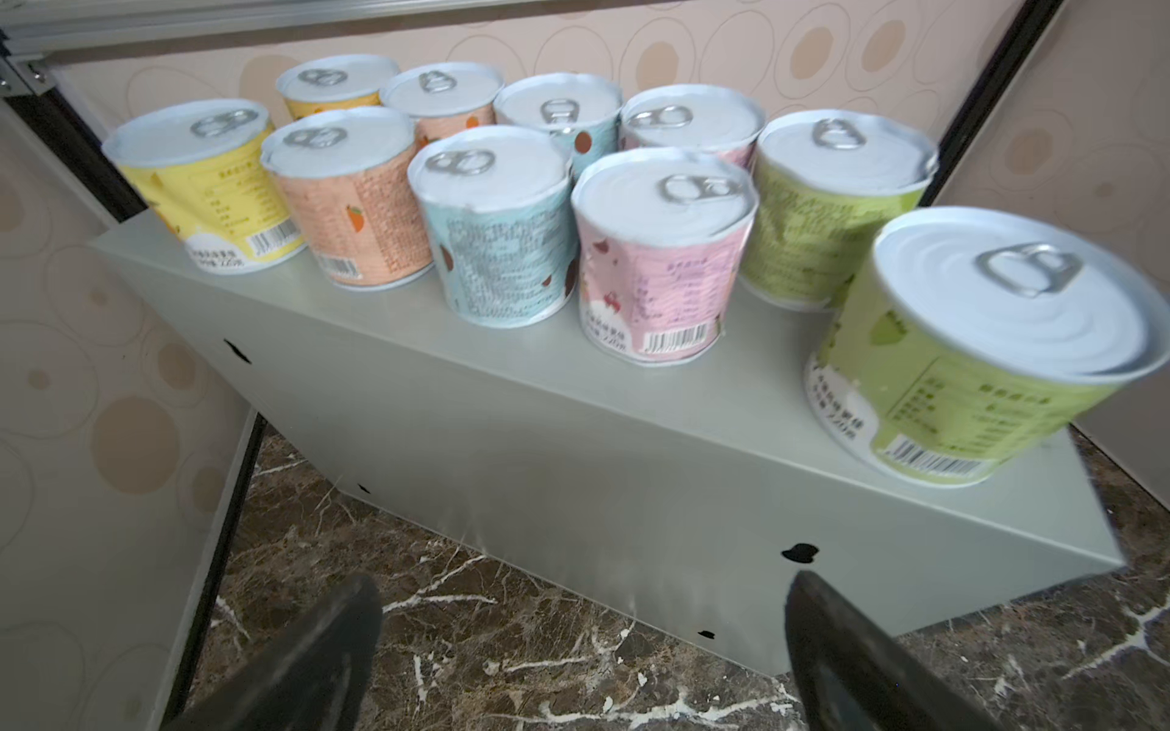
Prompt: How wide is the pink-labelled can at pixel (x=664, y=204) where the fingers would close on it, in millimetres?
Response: Approximately 65 mm.

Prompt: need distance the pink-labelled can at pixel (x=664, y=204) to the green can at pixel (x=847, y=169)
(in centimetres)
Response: The distance is about 8.3 cm.

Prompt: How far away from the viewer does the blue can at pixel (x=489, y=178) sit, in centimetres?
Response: Its depth is about 17.9 cm.

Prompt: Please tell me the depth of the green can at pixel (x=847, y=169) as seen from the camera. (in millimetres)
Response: About 175 mm from the camera.

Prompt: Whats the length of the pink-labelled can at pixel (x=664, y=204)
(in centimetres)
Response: around 9.4 cm

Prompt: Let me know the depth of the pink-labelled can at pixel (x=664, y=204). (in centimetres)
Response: 16.3 cm.

